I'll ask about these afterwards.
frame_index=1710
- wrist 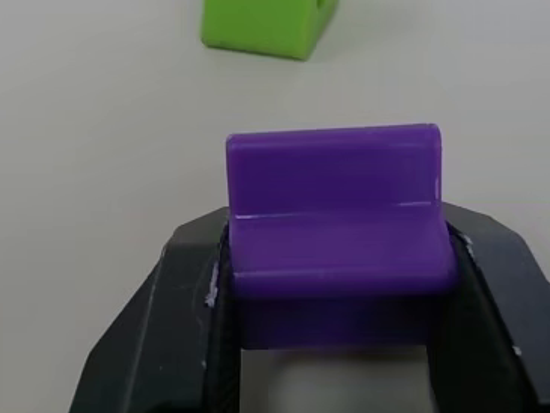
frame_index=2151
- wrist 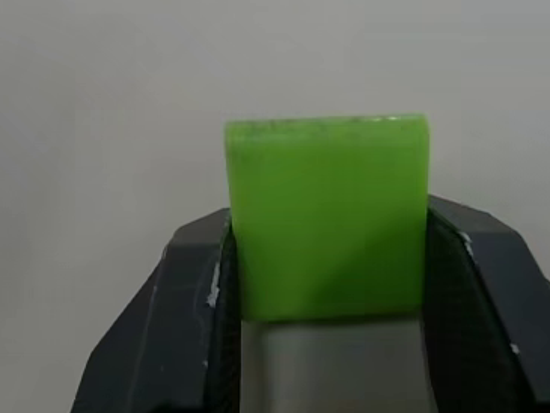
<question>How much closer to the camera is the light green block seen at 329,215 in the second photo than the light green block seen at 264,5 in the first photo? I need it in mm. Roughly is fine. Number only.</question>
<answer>53</answer>
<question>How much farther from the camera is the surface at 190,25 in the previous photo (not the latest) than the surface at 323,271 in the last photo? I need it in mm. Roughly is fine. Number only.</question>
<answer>70</answer>
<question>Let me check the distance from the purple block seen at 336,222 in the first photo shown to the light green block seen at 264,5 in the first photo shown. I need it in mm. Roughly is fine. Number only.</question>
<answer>78</answer>
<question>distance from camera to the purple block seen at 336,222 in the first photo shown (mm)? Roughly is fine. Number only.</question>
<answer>81</answer>
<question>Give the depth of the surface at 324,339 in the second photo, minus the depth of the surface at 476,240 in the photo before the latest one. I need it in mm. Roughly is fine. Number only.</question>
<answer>22</answer>
